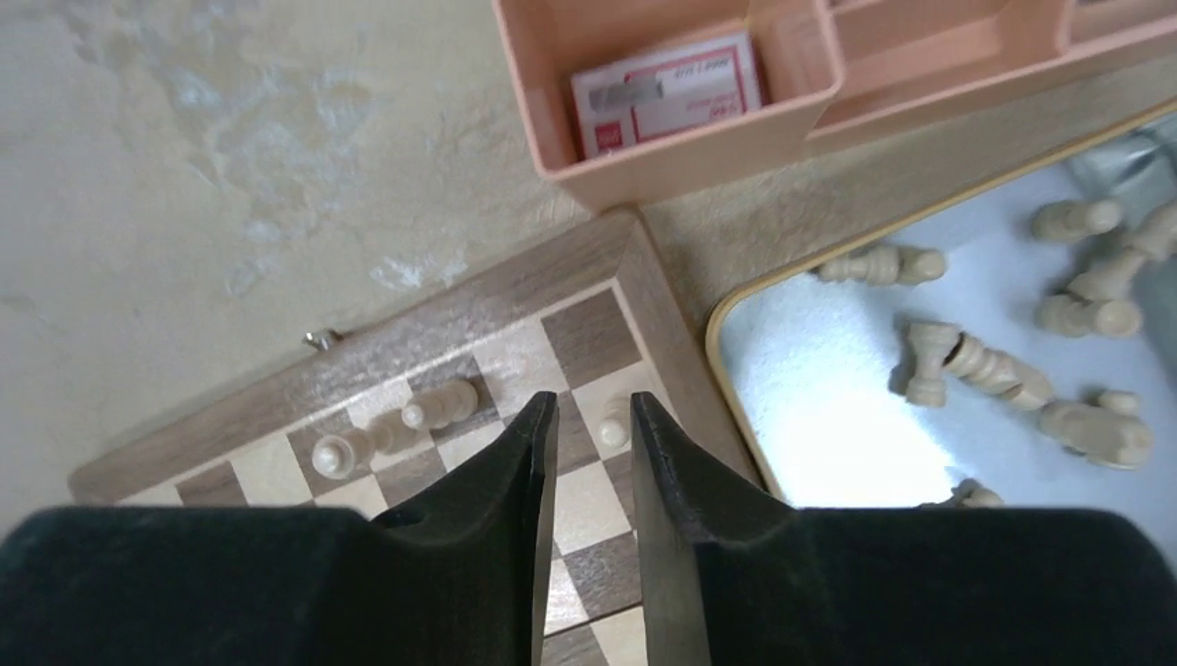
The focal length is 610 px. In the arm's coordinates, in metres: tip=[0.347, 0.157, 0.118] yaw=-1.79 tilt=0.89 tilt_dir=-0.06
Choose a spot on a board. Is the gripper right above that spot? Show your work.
Board: at (561, 325)
Where the gripper would land: (635, 377)
Error right in the picture ≈ -0.029 m
Error up in the picture ≈ 0.020 m
Picture right, in the arm's axes = (cos(yaw), sin(yaw)) = (cos(-1.79), sin(-1.79)) = (-0.217, -0.976)
Picture up, in the arm's axes = (-sin(yaw), cos(yaw)) = (0.976, -0.217)
Move = error right × picture right + error up × picture up = -0.029 × (-0.217, -0.976) + 0.020 × (0.976, -0.217) = (0.026, 0.024) m
Goal = tip + move = (0.347, 0.157) + (0.026, 0.024) = (0.373, 0.181) m
Distance to move = √(0.026² + 0.024²) = 0.035 m
Lined up (within 0.02 m)? 0.035 ≥ 0.02, so no
